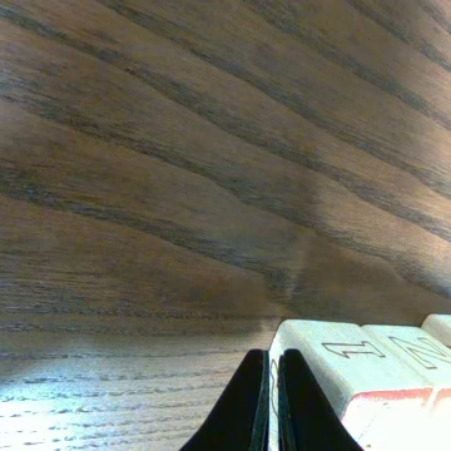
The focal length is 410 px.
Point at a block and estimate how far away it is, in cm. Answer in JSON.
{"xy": [377, 392], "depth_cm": 8.9}
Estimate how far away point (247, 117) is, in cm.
8.6
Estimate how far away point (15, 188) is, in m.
0.07
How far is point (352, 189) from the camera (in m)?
0.11
